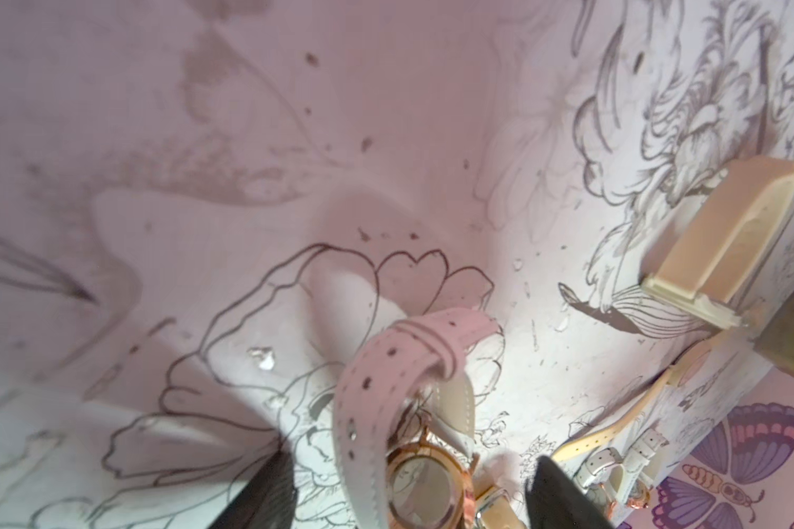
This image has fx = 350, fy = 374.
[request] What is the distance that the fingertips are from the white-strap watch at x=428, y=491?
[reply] Around 1.6 cm to the white-strap watch at x=428, y=491.
